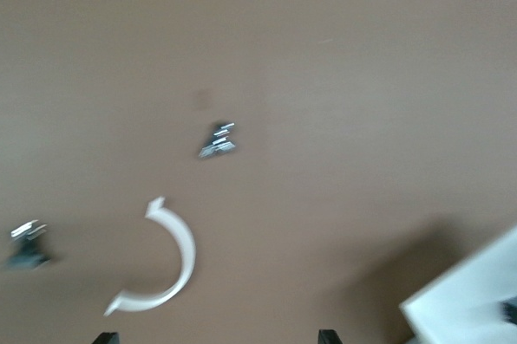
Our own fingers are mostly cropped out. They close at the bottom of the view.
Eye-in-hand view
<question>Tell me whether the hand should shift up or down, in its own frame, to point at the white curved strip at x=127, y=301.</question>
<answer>down</answer>
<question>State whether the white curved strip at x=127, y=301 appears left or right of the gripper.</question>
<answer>left</answer>
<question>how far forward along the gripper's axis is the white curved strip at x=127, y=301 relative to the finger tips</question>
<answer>36.6 cm</answer>
